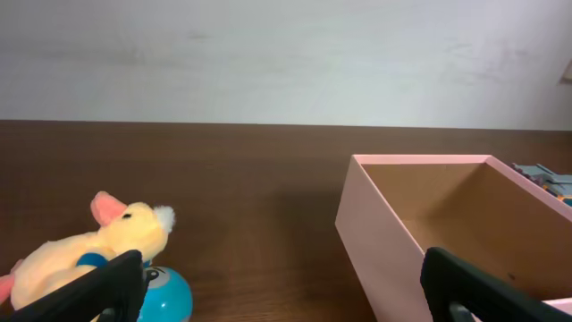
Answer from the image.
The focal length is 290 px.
(1) From the camera's view, which way, left or right, would the blue ball need to slide to meet the gripper?
Solution: Right.
(2) If the gripper moves left in the camera's view, relative to the blue ball is it heading toward it or away from it?
Solution: Toward it.
(3) Which thirds line would the yellow toy have to cross the centre of the frame to reach: right or left?
Solution: Right.
(4) Sweeping your eyes across from the right edge, would the yellow toy be seen after or before the midpoint?
Solution: After.
